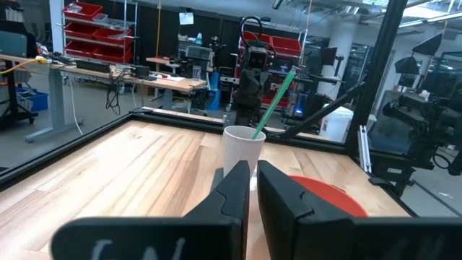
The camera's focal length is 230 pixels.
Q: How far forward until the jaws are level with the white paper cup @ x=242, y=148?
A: About 0.307 metres.
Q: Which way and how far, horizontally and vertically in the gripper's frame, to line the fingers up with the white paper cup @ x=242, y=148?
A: 0.007 metres right, 0.123 metres down.
